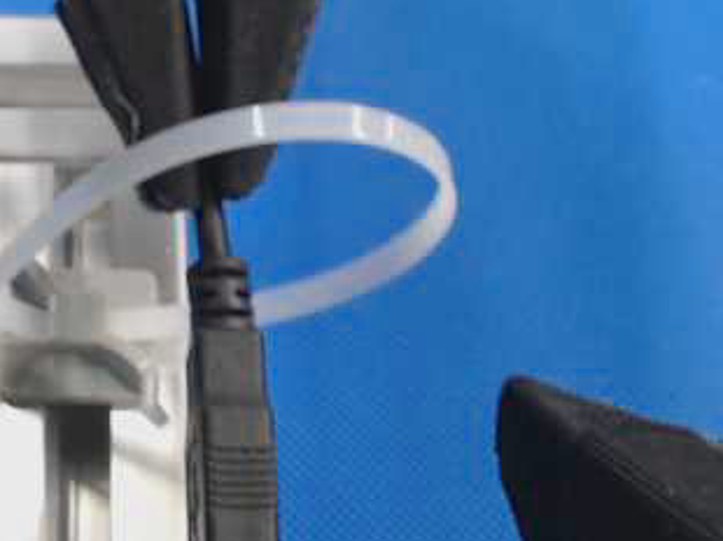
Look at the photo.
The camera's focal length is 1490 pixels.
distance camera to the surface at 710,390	24 centimetres
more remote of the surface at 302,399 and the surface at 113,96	the surface at 302,399
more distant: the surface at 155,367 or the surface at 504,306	the surface at 504,306
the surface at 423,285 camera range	24 centimetres
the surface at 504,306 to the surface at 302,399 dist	4 centimetres
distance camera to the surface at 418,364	23 centimetres
